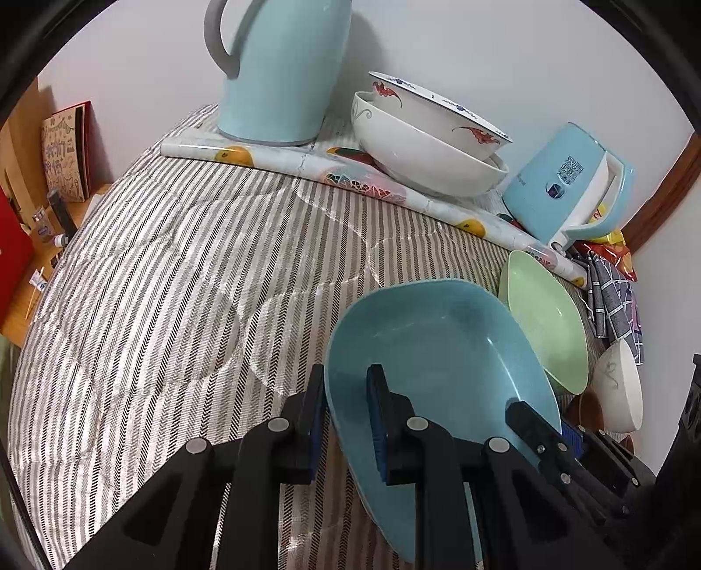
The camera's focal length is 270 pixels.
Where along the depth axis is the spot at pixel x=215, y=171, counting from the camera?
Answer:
20.3 cm.
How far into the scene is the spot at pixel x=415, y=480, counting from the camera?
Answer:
6.6 cm.
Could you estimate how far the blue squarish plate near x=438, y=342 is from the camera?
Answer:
15.9 cm.
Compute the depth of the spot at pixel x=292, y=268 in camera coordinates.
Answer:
17.6 cm.
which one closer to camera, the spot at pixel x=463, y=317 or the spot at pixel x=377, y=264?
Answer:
The spot at pixel x=463, y=317.
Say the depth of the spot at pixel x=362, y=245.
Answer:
20.8 cm.
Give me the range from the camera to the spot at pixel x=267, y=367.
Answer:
14.0 cm.
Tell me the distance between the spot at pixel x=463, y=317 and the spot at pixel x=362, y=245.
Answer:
9.4 cm.
